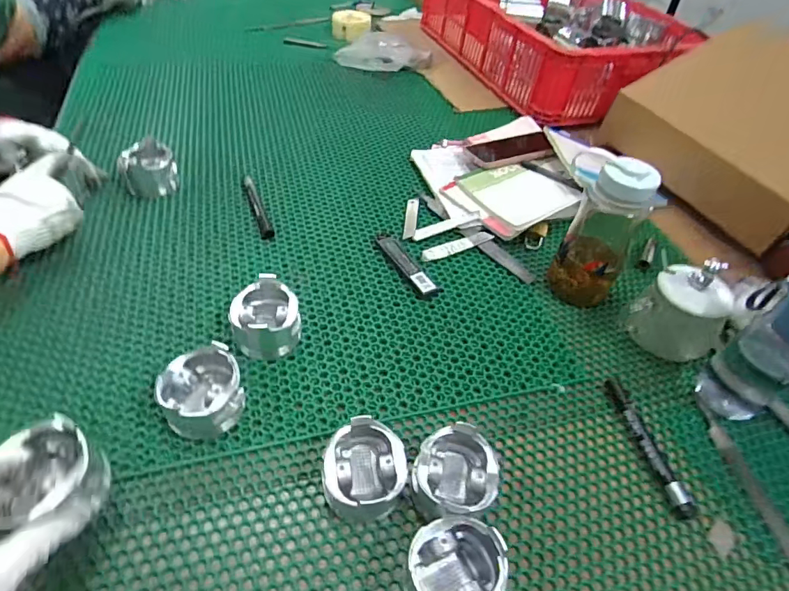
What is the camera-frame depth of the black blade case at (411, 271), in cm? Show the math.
Edge pixels: (380, 236), (432, 296)
Real span across the line of sight ≈ 10.6 cm
Apparent span = √((432 − 380)² + (296 − 236)²) = 79 px
Focal length ≈ 470 px
Depth = focal length × real span / apparent span = 470 × 10.6 / 79 = 63.1 cm
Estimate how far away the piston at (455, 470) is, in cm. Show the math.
Edge pixels: (457, 422), (456, 514)
Real span across the line of sight ≈ 8.2 cm
Apparent span = √((457 − 456)² + (514 − 422)²) = 92 px
Depth = focal length × real span / apparent span = 470 × 8.2 / 92 = 41.9 cm
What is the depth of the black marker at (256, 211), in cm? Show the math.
Edge pixels: (245, 175), (269, 239)
Real span across the line of sight ≈ 9.9 cm
Apparent span = √((269 − 245)² + (239 − 175)²) = 68 px
Depth = focal length × real span / apparent span = 470 × 9.9 / 68 = 68.4 cm
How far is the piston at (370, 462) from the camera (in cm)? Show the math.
Edge pixels: (363, 415), (363, 522)
Real span across the line of sight ≈ 9.4 cm
Apparent span = 522 − 415 = 107 px
Depth = focal length × real span / apparent span = 470 × 9.4 / 107 = 41.3 cm
